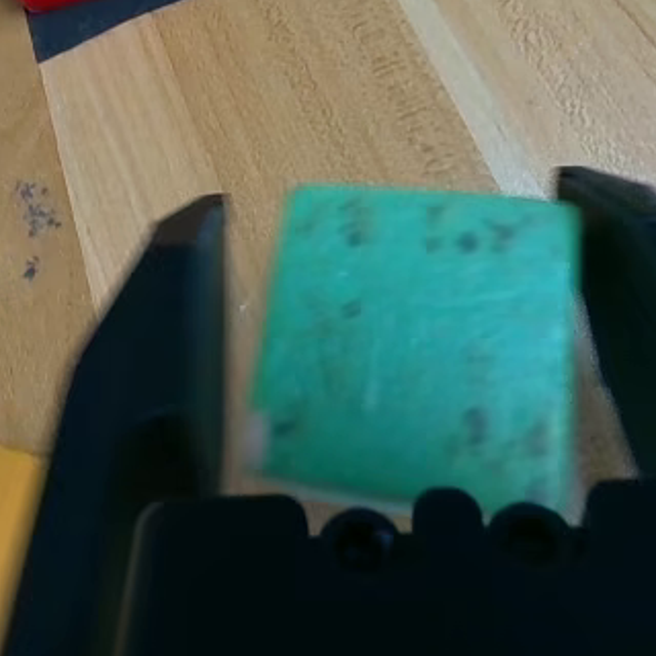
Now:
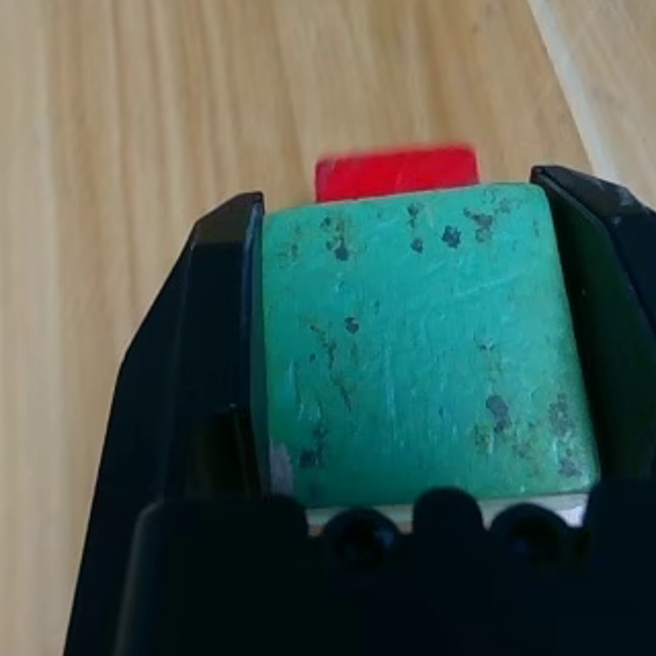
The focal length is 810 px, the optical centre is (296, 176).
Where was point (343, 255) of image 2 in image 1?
moved
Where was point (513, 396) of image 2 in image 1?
moved
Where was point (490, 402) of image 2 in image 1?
moved
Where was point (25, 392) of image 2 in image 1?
out of view
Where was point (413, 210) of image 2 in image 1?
moved
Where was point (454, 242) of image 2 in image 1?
moved
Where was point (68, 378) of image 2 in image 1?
out of view
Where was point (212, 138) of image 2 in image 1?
out of view
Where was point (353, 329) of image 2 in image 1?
moved
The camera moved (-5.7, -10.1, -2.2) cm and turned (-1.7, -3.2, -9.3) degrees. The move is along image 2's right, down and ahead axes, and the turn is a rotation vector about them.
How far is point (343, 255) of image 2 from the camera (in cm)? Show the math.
Same point in image 1: it moved, so can't triangulate
Estimated depth: about 11.2 cm
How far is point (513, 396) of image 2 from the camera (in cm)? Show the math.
Same point in image 1: it moved, so can't triangulate
Estimated depth: about 10.0 cm
